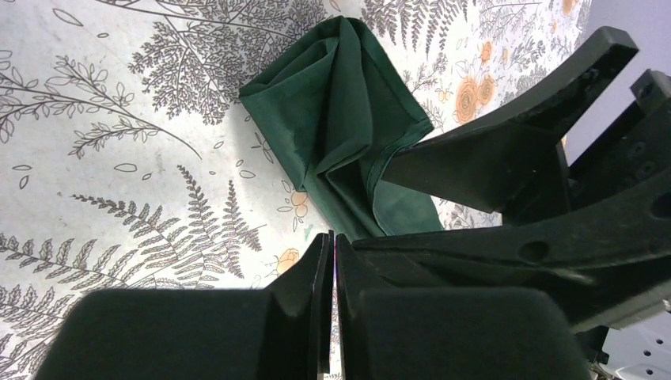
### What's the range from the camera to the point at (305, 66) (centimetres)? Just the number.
18.2

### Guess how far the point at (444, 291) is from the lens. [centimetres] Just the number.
3.4

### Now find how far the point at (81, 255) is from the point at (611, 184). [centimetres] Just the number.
21.3

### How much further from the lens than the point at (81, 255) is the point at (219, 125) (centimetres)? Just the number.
2.9

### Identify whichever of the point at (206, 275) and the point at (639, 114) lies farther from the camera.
point at (206, 275)

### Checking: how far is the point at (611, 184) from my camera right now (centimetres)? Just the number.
12.3

